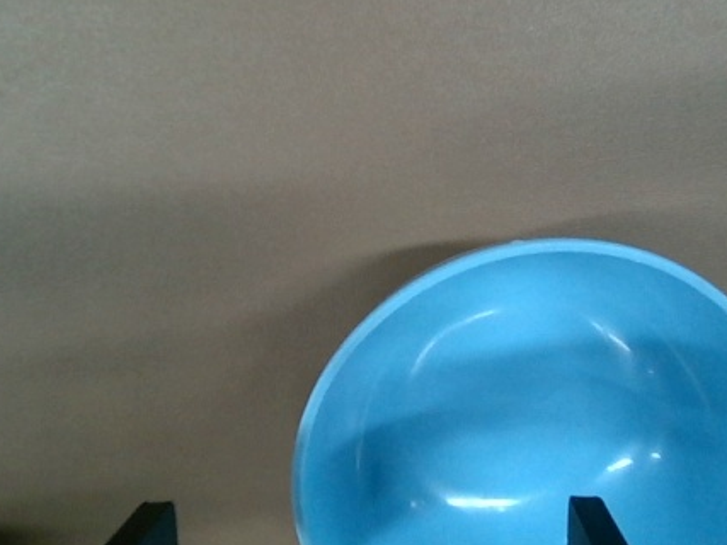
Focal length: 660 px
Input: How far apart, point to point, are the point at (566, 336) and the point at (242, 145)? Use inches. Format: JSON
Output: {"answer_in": 5}
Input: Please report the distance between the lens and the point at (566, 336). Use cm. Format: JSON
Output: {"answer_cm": 21}
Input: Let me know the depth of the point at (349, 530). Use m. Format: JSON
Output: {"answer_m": 0.19}
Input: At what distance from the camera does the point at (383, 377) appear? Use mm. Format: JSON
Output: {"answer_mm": 204}
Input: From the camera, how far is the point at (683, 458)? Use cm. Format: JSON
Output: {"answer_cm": 20}
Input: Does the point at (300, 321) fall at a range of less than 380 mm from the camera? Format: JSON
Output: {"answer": true}
